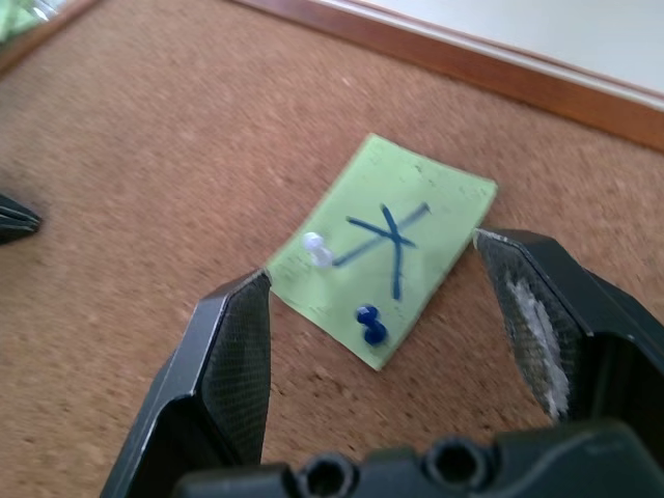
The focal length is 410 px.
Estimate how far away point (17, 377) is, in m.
0.150
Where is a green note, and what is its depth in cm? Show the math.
Location: (434, 202)
Edges: (326, 195), (441, 280)
Apparent size = sqrt((441 - 326)^2 + (280 - 195)^2) = 143 px
Real size ≈ 5.8 cm
Depth = focal length * real size / apparent size = 410 * 5.8 / 143 = 16.6 cm
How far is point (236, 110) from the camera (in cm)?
20.2
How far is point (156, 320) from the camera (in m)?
0.155
